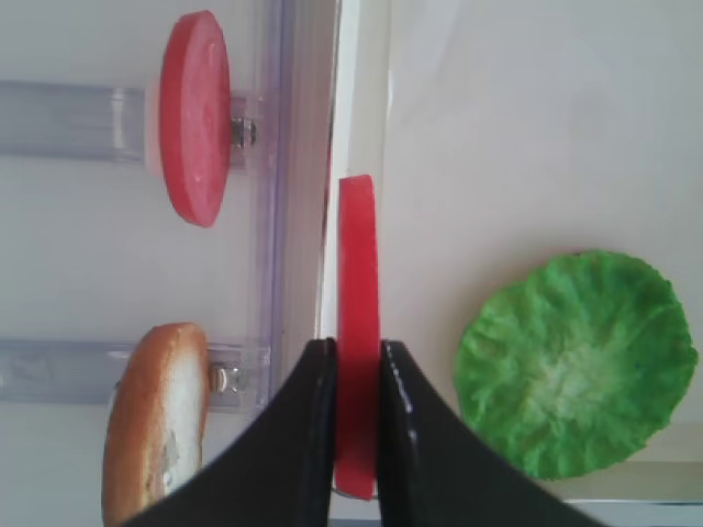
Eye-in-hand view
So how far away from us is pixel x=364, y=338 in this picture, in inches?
4.1 in

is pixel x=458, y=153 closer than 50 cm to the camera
yes

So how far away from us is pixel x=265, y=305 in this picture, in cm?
27.6 cm

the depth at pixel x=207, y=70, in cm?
19.5 cm

